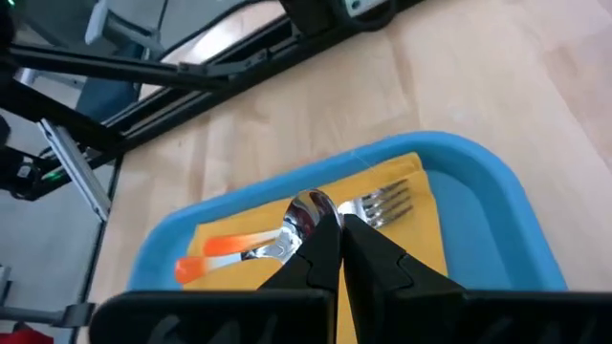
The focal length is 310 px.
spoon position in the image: (251, 247)
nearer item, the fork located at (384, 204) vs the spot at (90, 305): The fork located at (384, 204).
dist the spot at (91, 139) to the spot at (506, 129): 50.6 cm.
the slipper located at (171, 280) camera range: Slipper not visible.
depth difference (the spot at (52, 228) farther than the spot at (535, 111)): 211.8 cm.
